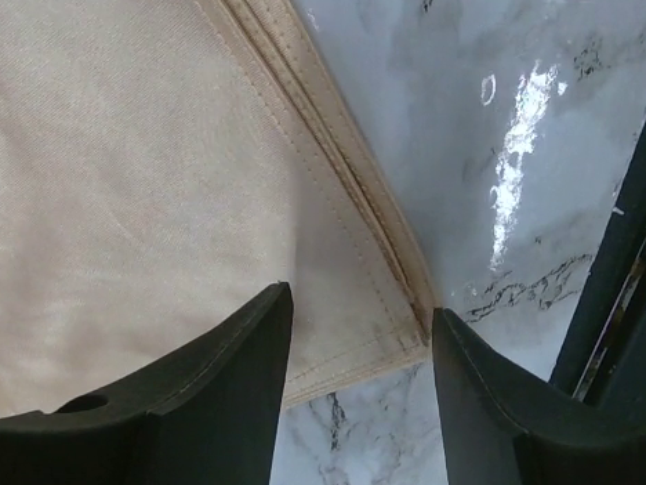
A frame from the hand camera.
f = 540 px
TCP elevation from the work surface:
1.9cm.
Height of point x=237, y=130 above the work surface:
0.0cm.
